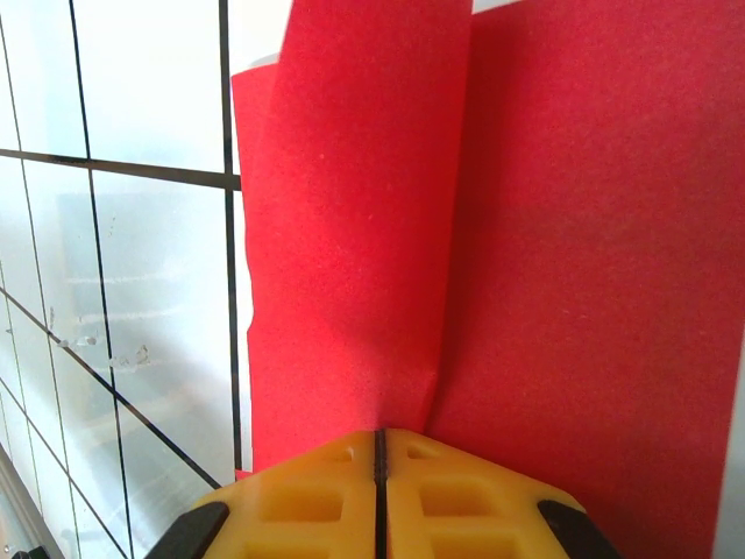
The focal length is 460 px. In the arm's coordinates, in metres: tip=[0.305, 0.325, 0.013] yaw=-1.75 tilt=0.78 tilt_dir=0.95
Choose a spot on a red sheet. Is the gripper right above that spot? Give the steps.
Red sheet: pixel (586, 355)
Spot straight below the gripper: (388, 450)
Error right in the image ~ 0.038 m
Error up in the image ~ 0.027 m
Image right, in the arm's axes = (cos(yaw), sin(yaw)) = (cos(-1.75), sin(-1.75)) = (-0.178, -0.984)
Image up, in the arm's axes = (-sin(yaw), cos(yaw)) = (0.984, -0.178)
Move = error right * image right + error up * image up = 0.038 * (-0.178, -0.984) + 0.027 * (0.984, -0.178) = (0.020, -0.042) m
Goal = tip + move = (0.305, 0.325) + (0.020, -0.042) = (0.325, 0.283) m
Length of the move = sqrt(0.020**2 + (-0.042)**2) = 0.047 m
Lined up (within 0.02 m)? 0.047 >= 0.02, so no
